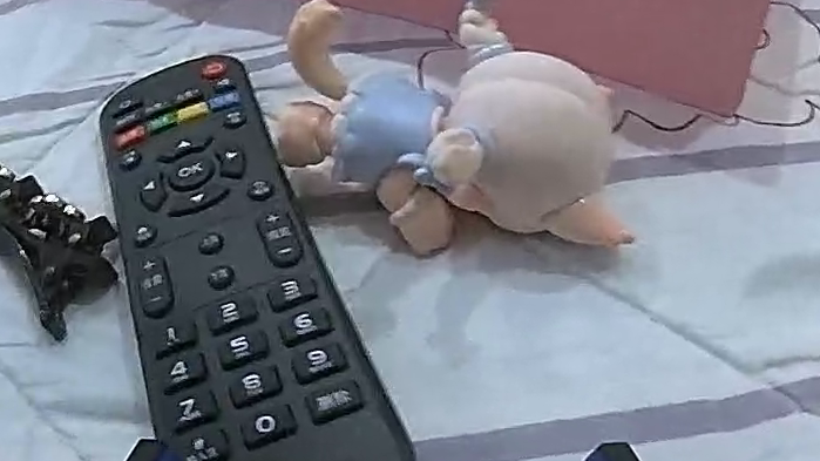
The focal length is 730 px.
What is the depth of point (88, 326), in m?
0.157
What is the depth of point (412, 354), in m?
0.146
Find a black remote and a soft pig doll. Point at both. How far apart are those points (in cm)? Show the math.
Black remote: pixel (271, 402), depth ≈ 12.9 cm
Soft pig doll: pixel (519, 149), depth ≈ 14.2 cm
Offset across the image ≈ 6.8 cm
Depth offset = 14.2 − 12.9 = 1.3 cm
Distance = √(offset across the image² + depth offset²) = √(6.8² + 1.3²) = 6.9 cm
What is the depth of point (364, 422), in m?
0.125
